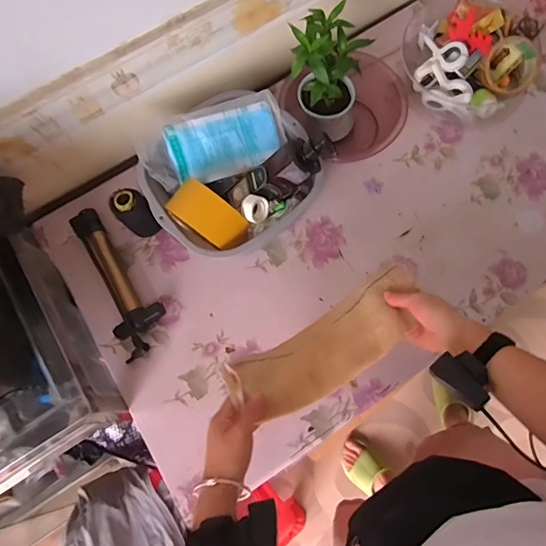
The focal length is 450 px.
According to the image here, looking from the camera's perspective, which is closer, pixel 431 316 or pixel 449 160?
pixel 431 316

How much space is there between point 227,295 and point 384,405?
788mm

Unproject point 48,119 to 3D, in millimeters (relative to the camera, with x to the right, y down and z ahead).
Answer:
(-328, -230, 716)

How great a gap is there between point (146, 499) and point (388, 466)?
2.254 feet

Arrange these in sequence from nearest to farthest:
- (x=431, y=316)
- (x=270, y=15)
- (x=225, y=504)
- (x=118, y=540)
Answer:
(x=225, y=504), (x=431, y=316), (x=270, y=15), (x=118, y=540)

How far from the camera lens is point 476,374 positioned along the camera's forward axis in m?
0.472

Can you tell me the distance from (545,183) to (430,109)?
246 millimetres

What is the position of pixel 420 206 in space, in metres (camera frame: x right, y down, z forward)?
(0.264, -0.118, 0.762)

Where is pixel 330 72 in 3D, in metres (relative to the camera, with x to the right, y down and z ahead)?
(0.089, -0.299, 0.656)

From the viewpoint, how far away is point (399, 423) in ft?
4.323

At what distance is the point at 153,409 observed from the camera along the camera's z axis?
73.6 cm

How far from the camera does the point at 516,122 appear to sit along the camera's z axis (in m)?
0.778

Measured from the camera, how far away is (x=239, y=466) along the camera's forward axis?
50.1cm

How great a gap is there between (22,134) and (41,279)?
0.223 metres

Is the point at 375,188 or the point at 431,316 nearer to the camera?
the point at 431,316

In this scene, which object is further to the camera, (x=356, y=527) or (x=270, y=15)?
(x=270, y=15)

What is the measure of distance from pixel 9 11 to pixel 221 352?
555mm

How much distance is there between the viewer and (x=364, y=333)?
24.28 inches

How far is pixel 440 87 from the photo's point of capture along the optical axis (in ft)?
2.522

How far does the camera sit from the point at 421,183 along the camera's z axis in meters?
0.772

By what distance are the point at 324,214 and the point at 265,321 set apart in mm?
215

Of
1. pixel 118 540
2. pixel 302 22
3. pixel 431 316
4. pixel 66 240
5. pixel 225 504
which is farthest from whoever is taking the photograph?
pixel 118 540

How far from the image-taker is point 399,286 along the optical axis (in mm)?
622
